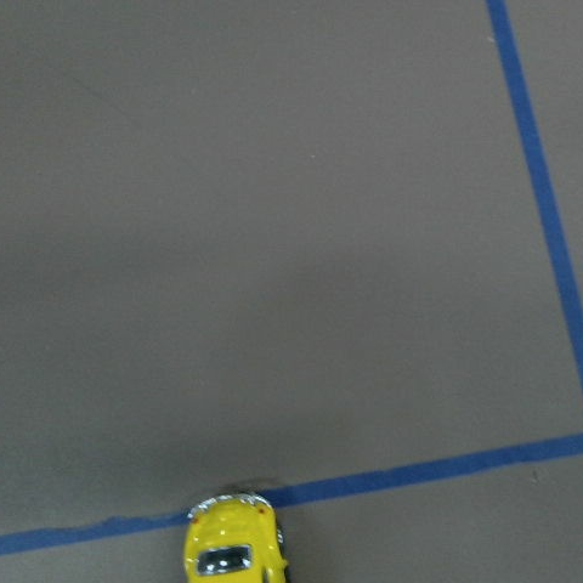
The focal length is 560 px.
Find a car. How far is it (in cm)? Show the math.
Pixel: (235, 541)
Endpoints: (186, 537), (282, 537)
Size in pixels = 282 - 186 = 96 px
Physical size: about 4.7 cm
Depth = focal length * physical size / size in pixels = 560 * 4.7 / 96 = 27.4 cm
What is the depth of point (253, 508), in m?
0.285
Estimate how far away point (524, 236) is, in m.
0.306
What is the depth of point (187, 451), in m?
0.300
